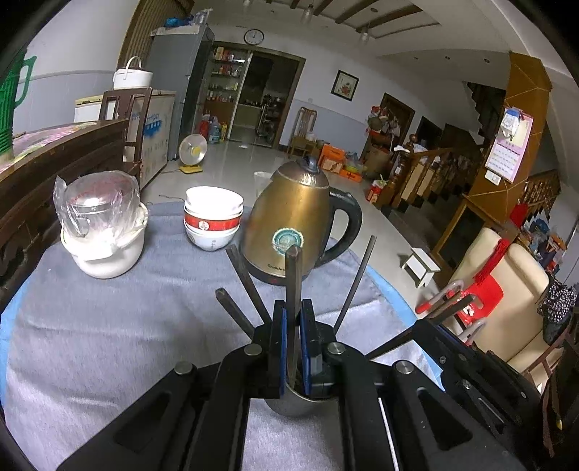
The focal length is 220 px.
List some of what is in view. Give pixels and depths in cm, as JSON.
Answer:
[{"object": "brass kettle", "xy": [293, 221], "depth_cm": 35.8}, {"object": "small metal cup", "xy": [297, 402], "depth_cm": 18.8}, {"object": "plastic-wrapped lid", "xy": [101, 228], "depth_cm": 23.9}]

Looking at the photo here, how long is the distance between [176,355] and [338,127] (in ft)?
15.840

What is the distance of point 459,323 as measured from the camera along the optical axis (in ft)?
4.558

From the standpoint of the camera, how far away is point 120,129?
50.3 cm

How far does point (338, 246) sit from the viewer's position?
0.453 m

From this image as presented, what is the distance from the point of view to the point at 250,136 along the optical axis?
14.167 feet

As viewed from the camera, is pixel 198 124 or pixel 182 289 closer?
pixel 182 289

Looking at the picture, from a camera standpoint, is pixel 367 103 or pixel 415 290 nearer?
pixel 415 290

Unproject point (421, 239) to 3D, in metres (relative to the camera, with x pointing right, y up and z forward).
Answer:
(1.537, 0.105, 2.262)

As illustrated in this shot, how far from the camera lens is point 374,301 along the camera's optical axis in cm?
45.3

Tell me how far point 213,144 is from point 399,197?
319.8cm

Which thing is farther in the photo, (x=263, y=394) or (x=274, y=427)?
(x=274, y=427)

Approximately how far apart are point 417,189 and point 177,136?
10.871ft

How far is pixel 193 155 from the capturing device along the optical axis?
2133 mm

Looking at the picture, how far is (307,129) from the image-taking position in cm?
396.7

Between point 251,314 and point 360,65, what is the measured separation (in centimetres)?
504.2

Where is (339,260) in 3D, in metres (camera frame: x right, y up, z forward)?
(0.129, -0.030, 0.553)

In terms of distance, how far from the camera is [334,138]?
166.15 inches
